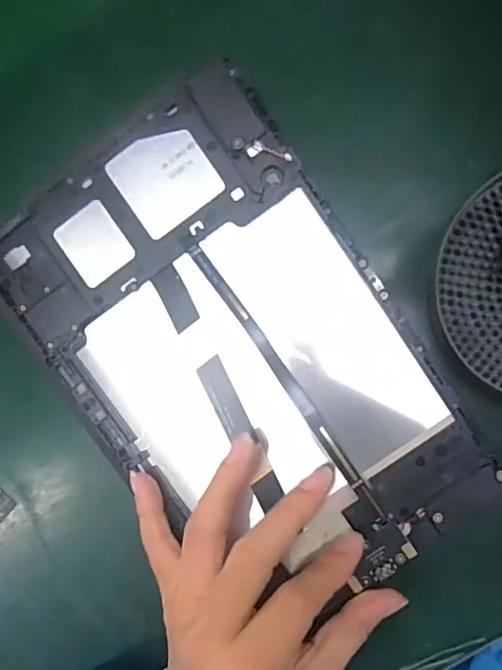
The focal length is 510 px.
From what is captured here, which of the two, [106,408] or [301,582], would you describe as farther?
[106,408]

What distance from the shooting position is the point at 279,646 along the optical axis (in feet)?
0.589

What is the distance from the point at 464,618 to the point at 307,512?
0.436 feet

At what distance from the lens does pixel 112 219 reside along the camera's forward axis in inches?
10.14

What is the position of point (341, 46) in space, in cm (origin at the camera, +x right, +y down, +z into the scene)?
(4.6, -13.7, 28.1)

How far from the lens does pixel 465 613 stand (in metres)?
0.250

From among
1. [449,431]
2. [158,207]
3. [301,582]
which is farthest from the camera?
[158,207]

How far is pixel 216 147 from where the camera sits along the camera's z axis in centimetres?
25.6

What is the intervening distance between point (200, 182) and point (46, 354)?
0.353 feet

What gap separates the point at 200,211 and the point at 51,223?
0.230 ft

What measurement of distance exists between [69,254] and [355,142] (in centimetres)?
14.8

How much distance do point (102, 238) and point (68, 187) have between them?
0.027 meters

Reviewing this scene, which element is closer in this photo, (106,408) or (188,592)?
(188,592)

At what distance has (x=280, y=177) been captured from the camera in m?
0.250

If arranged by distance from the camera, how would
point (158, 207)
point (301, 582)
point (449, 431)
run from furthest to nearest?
1. point (158, 207)
2. point (449, 431)
3. point (301, 582)

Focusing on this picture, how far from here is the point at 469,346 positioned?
0.254m

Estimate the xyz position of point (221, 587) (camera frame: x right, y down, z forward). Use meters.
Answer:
(-0.012, 0.103, 0.194)

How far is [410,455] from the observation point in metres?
0.233

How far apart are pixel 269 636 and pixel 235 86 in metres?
0.236

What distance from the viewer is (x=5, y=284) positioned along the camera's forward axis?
10.16 inches

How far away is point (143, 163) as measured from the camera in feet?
0.848

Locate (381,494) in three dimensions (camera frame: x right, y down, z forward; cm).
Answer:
(6.3, 7.7, 23.2)

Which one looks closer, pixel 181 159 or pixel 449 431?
pixel 449 431
